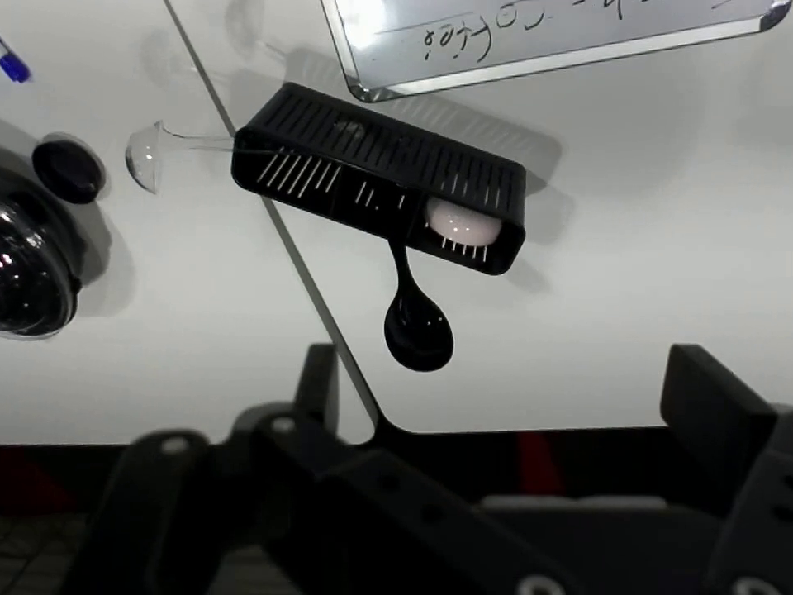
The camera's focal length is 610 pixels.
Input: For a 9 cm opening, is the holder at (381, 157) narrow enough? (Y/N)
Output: N.
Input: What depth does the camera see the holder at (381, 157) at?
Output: Roughly 52 cm.
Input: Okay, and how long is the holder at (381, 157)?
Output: Roughly 25 cm.
